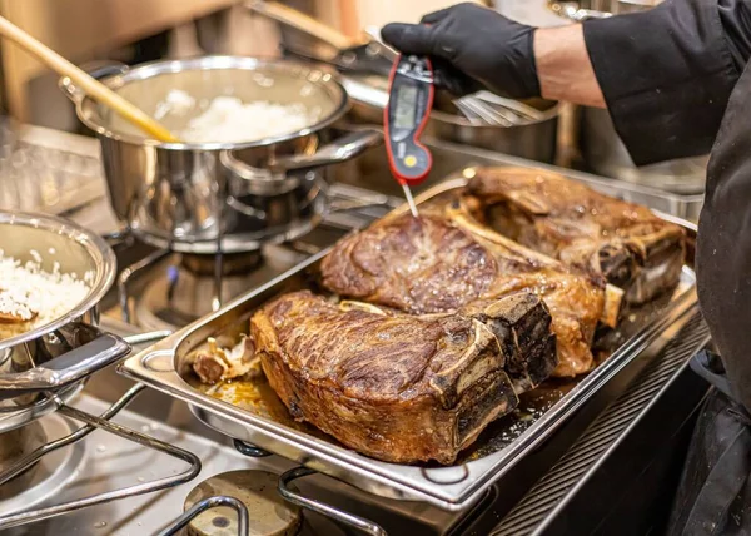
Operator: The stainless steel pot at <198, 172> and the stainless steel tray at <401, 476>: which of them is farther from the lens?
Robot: I'd go with the stainless steel pot.
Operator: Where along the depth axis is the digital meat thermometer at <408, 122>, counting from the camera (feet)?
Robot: That's 5.1 feet.
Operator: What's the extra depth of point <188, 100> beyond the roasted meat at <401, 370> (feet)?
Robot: It's 1.8 feet farther away.
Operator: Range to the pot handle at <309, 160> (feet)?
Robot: Approximately 5.1 feet.
